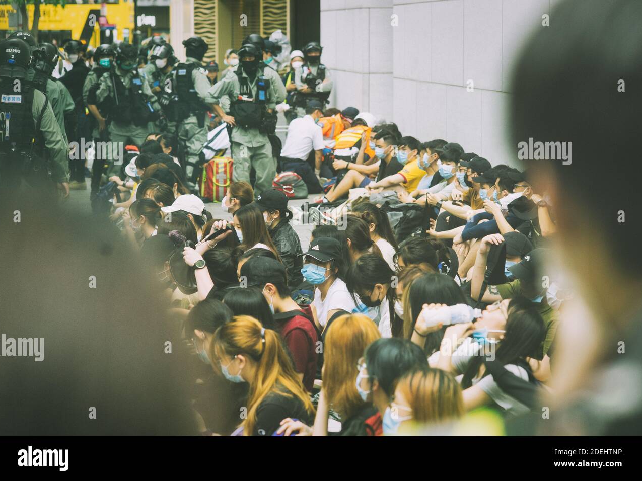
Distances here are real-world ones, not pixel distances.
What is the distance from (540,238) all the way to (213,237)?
2.52 m

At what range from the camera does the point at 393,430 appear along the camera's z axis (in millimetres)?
2936

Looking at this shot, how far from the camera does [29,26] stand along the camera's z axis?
3170 centimetres

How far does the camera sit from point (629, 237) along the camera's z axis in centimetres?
59

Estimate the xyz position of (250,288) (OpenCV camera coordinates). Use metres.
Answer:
(-0.41, 0.28, 4.56)

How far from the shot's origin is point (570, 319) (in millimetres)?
741

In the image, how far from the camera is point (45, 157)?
27.1 feet

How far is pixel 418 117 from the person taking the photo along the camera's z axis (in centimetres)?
1219

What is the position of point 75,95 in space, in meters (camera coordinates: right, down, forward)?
(-4.41, -2.61, 14.14)

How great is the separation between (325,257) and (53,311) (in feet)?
6.04

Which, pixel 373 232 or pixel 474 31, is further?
pixel 474 31

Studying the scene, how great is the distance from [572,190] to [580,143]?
5 cm

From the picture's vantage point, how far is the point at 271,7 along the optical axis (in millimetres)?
30294

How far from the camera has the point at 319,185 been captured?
12680 mm

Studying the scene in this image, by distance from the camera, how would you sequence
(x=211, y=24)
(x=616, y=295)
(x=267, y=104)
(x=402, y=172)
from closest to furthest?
(x=616, y=295)
(x=402, y=172)
(x=267, y=104)
(x=211, y=24)

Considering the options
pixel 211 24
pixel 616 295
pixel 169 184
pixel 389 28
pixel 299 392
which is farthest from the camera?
pixel 211 24

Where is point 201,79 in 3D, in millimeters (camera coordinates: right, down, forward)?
(-1973, -2648, 12981)

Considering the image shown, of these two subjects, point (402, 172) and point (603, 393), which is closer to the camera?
point (603, 393)

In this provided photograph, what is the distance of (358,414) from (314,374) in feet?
3.77

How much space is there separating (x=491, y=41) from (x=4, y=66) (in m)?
5.15

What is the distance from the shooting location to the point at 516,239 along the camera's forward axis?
5.54 metres

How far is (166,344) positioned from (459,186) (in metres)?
3.66

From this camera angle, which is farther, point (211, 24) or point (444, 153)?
point (211, 24)
